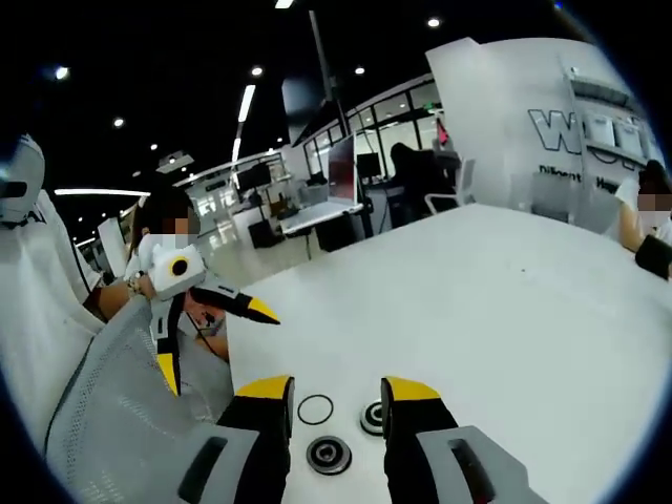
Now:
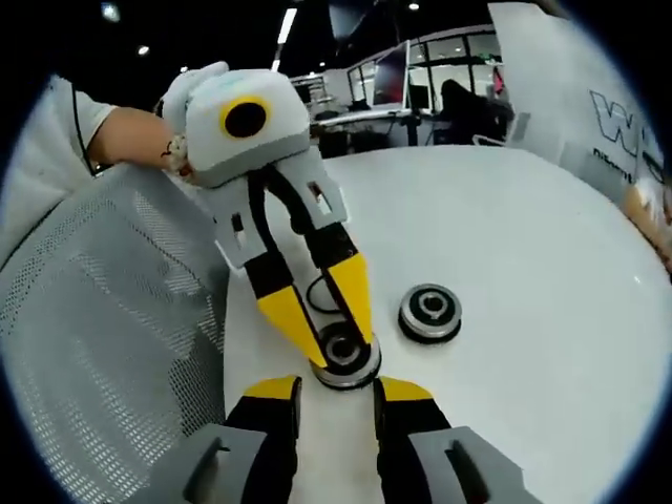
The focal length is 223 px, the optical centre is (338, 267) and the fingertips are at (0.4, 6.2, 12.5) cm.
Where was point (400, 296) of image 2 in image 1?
[360, 409]
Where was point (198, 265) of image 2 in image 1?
[202, 387]
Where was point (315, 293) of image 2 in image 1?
[304, 409]
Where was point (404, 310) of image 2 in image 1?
[363, 419]
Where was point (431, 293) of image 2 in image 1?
[378, 406]
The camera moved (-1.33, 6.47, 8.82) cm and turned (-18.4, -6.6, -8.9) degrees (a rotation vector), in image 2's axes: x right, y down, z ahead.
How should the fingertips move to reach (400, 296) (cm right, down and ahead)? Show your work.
Match in image 1: (360, 409)
Lens distortion: too large to triangulate
Estimated depth ≈ 16.2 cm
Right of the camera = (x − centre x) × depth / focal length = (400 − 338) × 16.2 / 223 = 4.5 cm
Down from the camera = (y − centre y) × depth / focal length = (296 − 267) × 16.2 / 223 = 2.1 cm
From the fingertips = (right, down, depth) − fingertips = (4.5, 2.1, 16.2) − (0.4, 6.2, 12.5) = (4.1, -4.1, 3.7) cm
Would closing now pinch that exact spot? no
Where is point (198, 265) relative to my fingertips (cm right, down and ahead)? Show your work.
Match in image 1: (202, 387)
Lens distortion: too large to triangulate
Estimated depth ≈ 20.3 cm
Right of the camera ≈ -14.8 cm
Down from the camera ≈ -0.2 cm
From the fingertips = (right, down, depth) − fingertips = (-14.8, -0.2, 20.3) − (0.4, 6.2, 12.5) = (-15.2, -6.4, 7.8) cm
Would closing now pinch that exact spot? no
